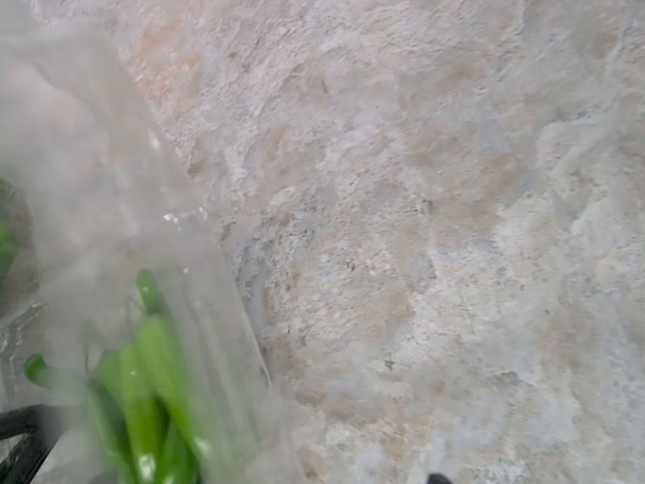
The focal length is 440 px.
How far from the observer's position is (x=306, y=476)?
24.5 cm

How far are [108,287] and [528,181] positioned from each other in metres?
0.26

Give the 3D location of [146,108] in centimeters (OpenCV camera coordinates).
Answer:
(-12.2, -8.5, 29.5)

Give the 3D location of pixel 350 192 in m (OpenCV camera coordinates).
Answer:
(0.015, -0.027, 0.267)

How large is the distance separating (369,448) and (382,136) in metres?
0.16

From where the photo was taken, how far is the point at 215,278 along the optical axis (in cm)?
27.0

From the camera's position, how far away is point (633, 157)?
257mm

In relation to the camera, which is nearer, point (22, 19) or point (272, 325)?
point (272, 325)

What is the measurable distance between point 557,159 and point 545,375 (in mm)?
107

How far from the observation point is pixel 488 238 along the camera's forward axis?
0.25 meters

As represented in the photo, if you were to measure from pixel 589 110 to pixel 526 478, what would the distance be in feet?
0.61

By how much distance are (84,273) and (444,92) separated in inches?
9.85

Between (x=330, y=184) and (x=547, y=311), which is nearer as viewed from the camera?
(x=547, y=311)

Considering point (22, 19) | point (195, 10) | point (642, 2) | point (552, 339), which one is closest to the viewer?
point (552, 339)

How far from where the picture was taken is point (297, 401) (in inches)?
9.92

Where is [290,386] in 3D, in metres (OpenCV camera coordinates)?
(-0.020, 0.077, 0.253)

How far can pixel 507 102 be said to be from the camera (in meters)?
0.26

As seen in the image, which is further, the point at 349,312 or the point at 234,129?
the point at 234,129

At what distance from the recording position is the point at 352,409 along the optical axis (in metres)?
0.25

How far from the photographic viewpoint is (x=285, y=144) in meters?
0.28

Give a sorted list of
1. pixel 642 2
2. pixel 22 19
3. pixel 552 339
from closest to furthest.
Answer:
pixel 552 339, pixel 642 2, pixel 22 19

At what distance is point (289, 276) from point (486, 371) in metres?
0.12

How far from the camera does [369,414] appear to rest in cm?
24.6
